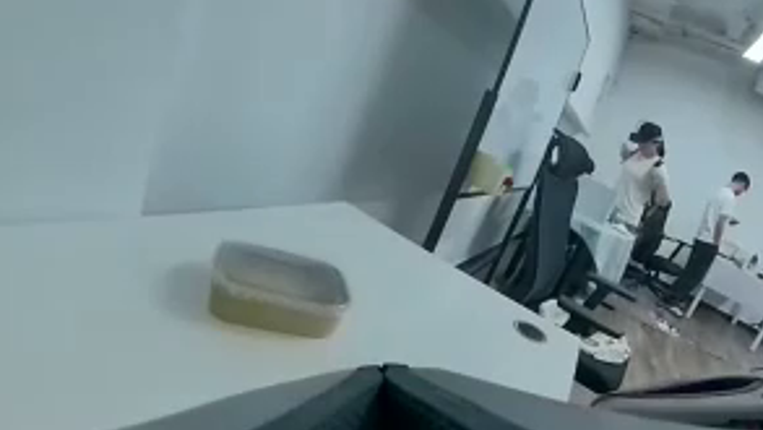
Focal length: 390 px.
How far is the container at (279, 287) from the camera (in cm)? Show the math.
Actual size ≈ 15.4 cm
Edges: (211, 278), (348, 306)
Size in the image = √((348 - 211)² + (306 - 278)²) = 140 px
Distance from the camera = focal length · actual size / size in the image = 390 · 15.4 / 140 = 42.9 cm
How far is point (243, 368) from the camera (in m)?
0.345
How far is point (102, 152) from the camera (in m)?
0.447
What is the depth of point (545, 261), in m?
1.391
